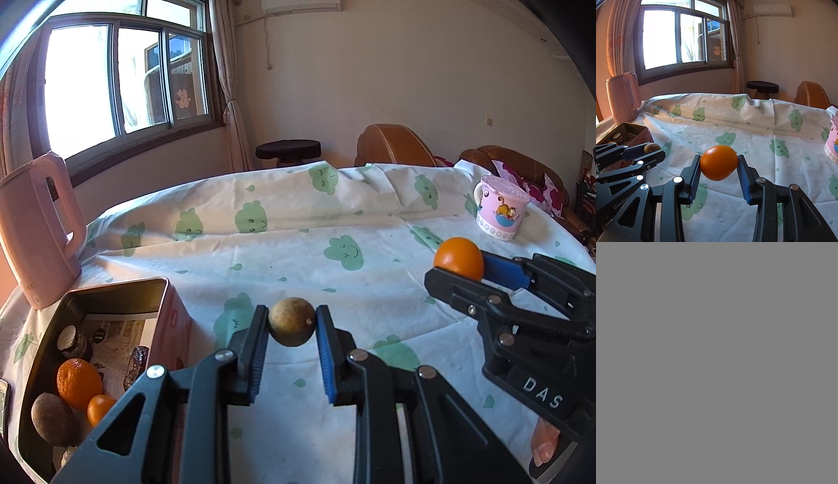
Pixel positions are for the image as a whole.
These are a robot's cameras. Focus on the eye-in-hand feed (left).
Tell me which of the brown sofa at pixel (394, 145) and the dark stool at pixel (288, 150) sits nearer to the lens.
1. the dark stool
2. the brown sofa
2
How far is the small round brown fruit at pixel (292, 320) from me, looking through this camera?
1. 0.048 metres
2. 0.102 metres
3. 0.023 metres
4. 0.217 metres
2
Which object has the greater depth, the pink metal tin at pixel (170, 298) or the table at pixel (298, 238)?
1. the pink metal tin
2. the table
2
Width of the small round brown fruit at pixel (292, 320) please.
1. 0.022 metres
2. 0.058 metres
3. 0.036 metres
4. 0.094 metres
1
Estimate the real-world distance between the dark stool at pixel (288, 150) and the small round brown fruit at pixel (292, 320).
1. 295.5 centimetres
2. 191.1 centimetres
2
